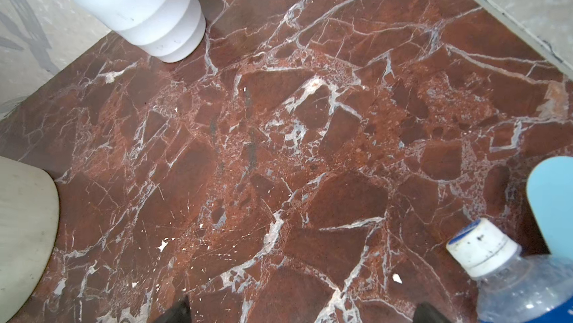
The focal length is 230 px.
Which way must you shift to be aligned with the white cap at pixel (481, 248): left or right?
To line up with the white cap at pixel (481, 248), the gripper must shift right.
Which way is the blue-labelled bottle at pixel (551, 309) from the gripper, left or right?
The blue-labelled bottle at pixel (551, 309) is positioned to the gripper's right.
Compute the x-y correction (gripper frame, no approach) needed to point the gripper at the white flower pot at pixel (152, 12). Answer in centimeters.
To line the gripper up with the white flower pot at pixel (152, 12) in its own frame, it should move 16 centimeters left and 13 centimeters up.
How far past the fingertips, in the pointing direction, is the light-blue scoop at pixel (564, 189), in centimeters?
Moving straight along its axis, the tool tip reaches the level of the light-blue scoop at pixel (564, 189) after 7 centimeters.
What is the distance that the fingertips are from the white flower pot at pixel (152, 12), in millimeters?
Distance from the claw tips to the white flower pot at pixel (152, 12) is estimated at 325 millimeters.
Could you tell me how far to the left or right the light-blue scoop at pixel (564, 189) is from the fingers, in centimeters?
The lateral move that lines the hand up with the light-blue scoop at pixel (564, 189) is 18 centimeters right.
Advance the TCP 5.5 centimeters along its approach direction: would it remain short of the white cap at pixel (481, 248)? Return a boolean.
False
